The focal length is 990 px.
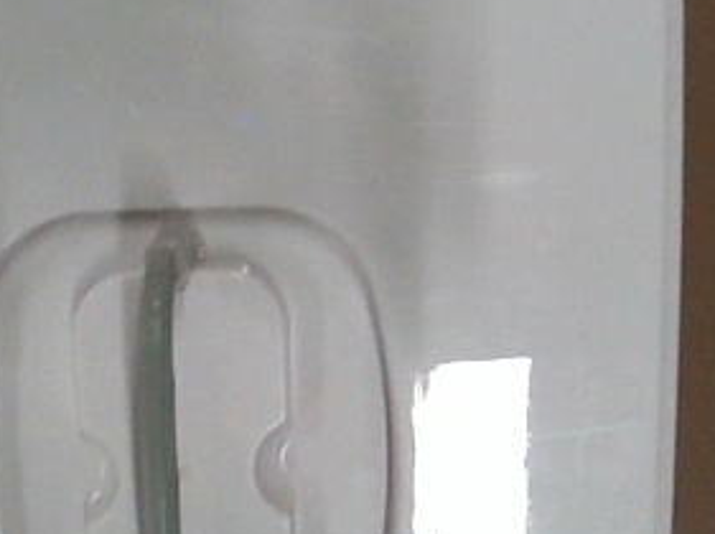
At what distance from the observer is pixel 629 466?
24.6 centimetres

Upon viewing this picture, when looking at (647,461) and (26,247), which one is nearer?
(26,247)

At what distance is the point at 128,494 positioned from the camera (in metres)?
0.235

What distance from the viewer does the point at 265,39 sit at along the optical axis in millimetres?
217

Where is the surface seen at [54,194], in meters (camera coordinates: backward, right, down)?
(-0.220, -0.068, -0.016)

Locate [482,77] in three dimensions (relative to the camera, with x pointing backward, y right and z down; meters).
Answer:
(-0.223, 0.028, -0.043)

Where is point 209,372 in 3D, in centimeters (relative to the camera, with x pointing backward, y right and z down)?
(-23.2, -3.5, 2.5)

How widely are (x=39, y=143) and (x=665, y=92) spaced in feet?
0.469

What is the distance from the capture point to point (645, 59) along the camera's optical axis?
0.226 metres

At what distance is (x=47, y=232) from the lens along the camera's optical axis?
0.222m

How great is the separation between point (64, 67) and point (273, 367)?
8.3cm

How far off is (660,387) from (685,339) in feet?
0.047

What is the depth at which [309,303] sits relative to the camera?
23.1cm

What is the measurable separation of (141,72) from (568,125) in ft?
0.319

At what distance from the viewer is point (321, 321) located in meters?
0.232

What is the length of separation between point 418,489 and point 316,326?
0.158ft

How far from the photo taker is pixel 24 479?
23.3 cm

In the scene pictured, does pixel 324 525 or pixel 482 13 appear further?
pixel 324 525

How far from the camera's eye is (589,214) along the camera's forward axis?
23.2 cm

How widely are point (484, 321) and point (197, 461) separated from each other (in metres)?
0.076
